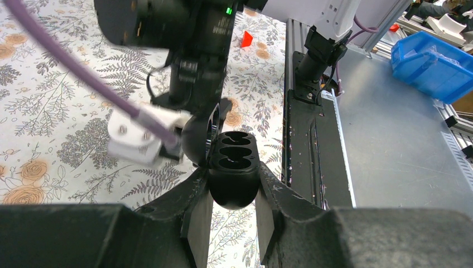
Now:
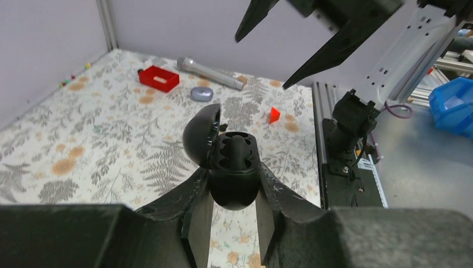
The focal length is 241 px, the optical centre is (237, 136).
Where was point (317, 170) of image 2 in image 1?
[283, 94]
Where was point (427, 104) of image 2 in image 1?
[389, 57]
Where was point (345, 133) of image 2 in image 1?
[315, 61]
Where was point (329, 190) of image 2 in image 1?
[292, 112]
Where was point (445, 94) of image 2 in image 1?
[406, 46]
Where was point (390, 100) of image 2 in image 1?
[357, 47]
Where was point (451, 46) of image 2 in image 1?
[418, 11]
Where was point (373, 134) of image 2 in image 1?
[338, 71]
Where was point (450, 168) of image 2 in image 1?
[398, 109]
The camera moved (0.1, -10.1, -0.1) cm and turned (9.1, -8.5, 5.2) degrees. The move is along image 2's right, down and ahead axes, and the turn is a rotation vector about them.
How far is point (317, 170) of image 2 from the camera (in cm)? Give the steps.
In image 1: (283, 94)
Lens distortion: small
Corrected for the turn = (283, 94) rotated by (-9.1, 8.5, -5.2) degrees = (318, 126)
Shift in y = 126 - 170 = -44 px
Pixels from centre = 126 - 136 = -10 px
Depth = (focal length * move down - pixels from centre * move ahead) / shift = (241 * (-10.1) - (-10) * (-0.1)) / (-44) = (-2434.1 - 1) / (-44) = -2435.1 / (-44) = 55.3 cm
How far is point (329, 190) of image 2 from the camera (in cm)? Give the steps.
In image 1: (292, 112)
Lens distortion: small
Corrected for the turn = (292, 112) rotated by (-9.1, 8.5, -5.2) degrees = (330, 143)
Shift in y = 143 - 190 = -47 px
Pixels from centre = 143 - 136 = 7 px
Depth = (focal length * move down - pixels from centre * move ahead) / shift = (241 * (-10.1) - 7 * (-0.1)) / (-47) = (-2434.1 - (-0.7)) / (-47) = -2433.4 / (-47) = 51.8 cm
